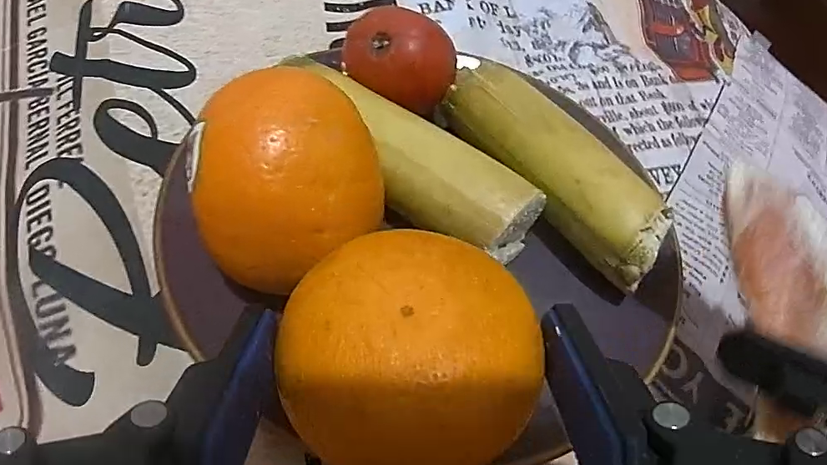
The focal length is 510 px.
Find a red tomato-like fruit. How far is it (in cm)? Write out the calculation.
Pixel: (395, 48)
Endpoints: (351, 27), (451, 81)
Apparent span = √((451 - 351)² + (81 - 27)²) = 114 px
Real span ≈ 4.7 cm
Distance = focal length · real span / apparent span = 510 · 4.7 / 114 = 21.0 cm
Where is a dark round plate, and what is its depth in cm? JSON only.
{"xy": [631, 327], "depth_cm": 16.4}
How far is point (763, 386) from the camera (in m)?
0.112
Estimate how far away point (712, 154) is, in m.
0.244
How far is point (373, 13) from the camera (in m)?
0.208
